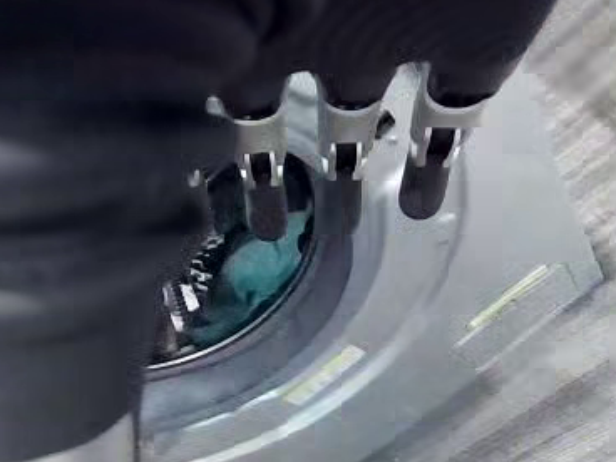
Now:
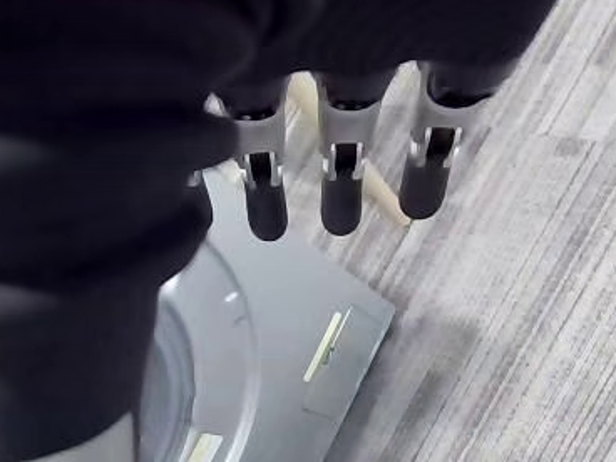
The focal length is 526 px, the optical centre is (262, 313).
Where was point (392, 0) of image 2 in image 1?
on the gripper
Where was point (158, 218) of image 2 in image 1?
on the gripper
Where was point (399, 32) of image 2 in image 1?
on the gripper
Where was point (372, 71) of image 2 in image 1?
on the gripper
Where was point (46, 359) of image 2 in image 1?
on the gripper
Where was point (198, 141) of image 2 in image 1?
on the gripper
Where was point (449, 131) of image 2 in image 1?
on the gripper
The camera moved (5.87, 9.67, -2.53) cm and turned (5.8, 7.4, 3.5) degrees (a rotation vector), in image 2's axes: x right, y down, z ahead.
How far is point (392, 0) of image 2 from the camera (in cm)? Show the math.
In image 1: it moves with the camera, so can't triangulate
Depth ~ 7.6 cm
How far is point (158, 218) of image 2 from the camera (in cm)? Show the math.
In image 1: it moves with the camera, so can't triangulate
Depth ~ 6.3 cm
